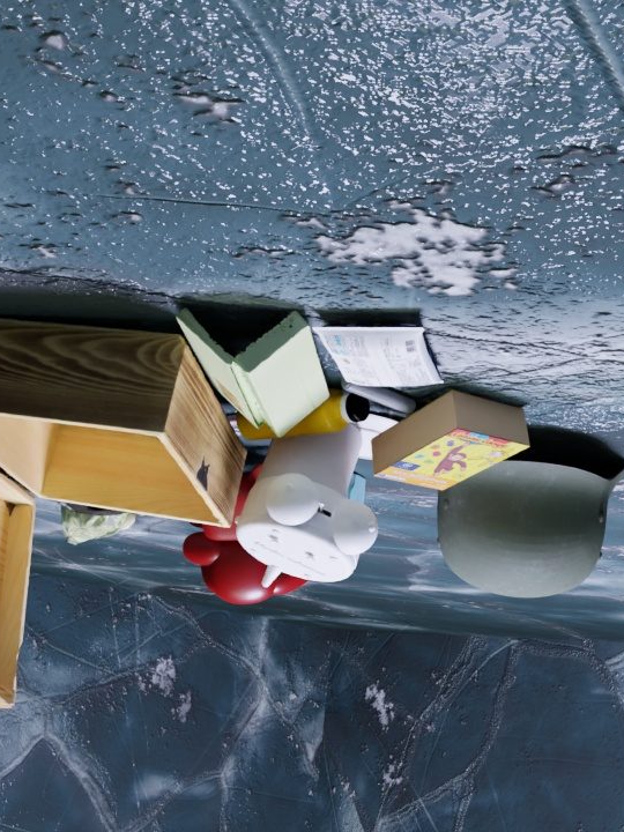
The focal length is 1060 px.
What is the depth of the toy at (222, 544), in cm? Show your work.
Opposite edges: (242, 475), (289, 593)
Actual size ≈ 16.2 cm
Apparent size = sqrt((289 - 242)^2 + (593 - 475)^2) = 127 px
Distance from the camera = focal length * actual size / apparent size = 1060 * 16.2 / 127 = 135.2 cm
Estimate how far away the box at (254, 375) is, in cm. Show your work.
Opposite edges: (178, 312), (326, 399)
Actual size ≈ 15.1 cm
Apparent size = sqrt((326 - 178)^2 + (399 - 312)^2) = 172 px
Distance from the camera = focal length * actual size / apparent size = 1060 * 15.1 / 172 = 93.1 cm
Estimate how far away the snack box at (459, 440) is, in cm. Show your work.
Opposite edges: (376, 476), (515, 406)
Actual size ≈ 15.2 cm
Apparent size = sqrt((515 - 376)^2 + (476 - 406)^2) = 156 px
Distance from the camera = focal length * actual size / apparent size = 1060 * 15.2 / 156 = 103.3 cm
